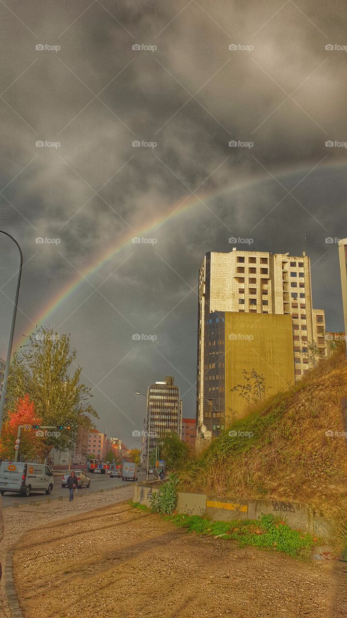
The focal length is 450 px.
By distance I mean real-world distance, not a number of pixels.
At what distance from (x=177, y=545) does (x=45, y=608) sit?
4.42m

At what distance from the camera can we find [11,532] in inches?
432

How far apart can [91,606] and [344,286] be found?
17.9 ft

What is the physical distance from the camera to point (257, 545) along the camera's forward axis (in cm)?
890

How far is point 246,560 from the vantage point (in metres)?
7.77

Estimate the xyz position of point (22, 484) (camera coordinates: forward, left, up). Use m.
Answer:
(22.77, 7.68, -8.98)

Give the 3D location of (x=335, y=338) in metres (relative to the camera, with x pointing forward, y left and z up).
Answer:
(17.23, -6.24, -1.13)

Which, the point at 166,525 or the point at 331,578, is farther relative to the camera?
the point at 166,525

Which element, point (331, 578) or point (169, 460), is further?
point (169, 460)

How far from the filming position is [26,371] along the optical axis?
42.4m

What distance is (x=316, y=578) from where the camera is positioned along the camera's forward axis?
6789mm

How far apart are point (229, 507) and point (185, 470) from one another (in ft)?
11.4

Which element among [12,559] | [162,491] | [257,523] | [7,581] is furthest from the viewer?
[162,491]

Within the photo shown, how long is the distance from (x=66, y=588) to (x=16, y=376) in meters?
38.0

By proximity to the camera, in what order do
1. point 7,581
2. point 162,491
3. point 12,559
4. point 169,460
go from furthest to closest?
point 169,460, point 162,491, point 12,559, point 7,581

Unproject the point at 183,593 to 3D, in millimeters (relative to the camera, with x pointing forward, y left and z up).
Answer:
(5922, -128, -3769)

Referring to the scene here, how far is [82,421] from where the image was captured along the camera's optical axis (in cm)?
4284

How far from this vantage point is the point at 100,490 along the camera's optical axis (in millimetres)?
30141

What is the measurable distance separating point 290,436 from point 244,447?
1.50 meters

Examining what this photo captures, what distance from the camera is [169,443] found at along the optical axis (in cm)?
3822

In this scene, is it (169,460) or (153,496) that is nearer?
(153,496)

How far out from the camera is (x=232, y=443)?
13445 mm

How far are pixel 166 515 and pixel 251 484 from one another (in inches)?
134
